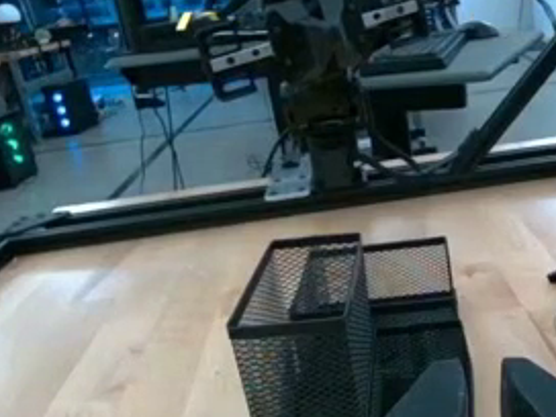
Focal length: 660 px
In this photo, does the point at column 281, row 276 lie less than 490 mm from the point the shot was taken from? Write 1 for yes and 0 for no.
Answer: 1
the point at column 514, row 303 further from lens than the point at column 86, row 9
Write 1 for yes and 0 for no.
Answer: 0
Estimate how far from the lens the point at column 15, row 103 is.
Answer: 4992 mm
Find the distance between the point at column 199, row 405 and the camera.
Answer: 418 mm
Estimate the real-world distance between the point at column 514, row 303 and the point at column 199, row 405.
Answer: 225 mm
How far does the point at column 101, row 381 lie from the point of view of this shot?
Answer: 473 mm
